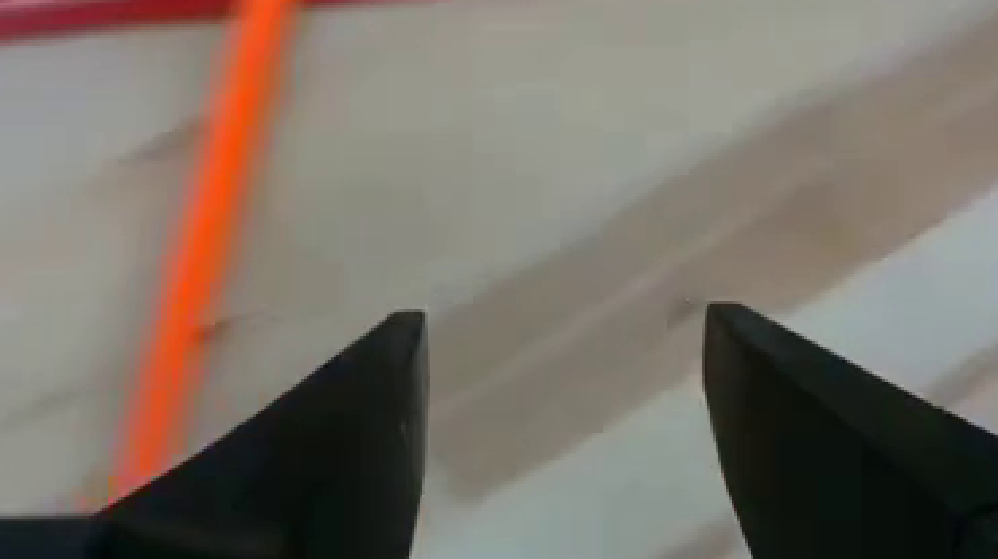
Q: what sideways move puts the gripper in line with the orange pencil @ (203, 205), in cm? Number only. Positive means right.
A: -5.7
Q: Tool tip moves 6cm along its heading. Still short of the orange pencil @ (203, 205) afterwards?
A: No.
